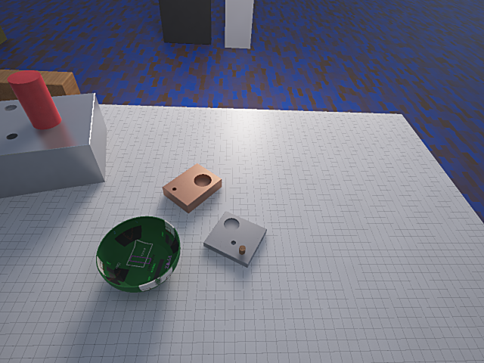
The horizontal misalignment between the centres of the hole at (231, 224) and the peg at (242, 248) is 43 mm.
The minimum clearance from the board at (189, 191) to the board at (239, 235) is 39 mm.
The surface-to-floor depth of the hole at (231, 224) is 3 mm.
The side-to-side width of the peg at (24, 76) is 36 mm.
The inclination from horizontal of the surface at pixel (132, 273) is 0 deg.
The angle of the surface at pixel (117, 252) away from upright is 37 deg.
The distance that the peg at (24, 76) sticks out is 67 mm.
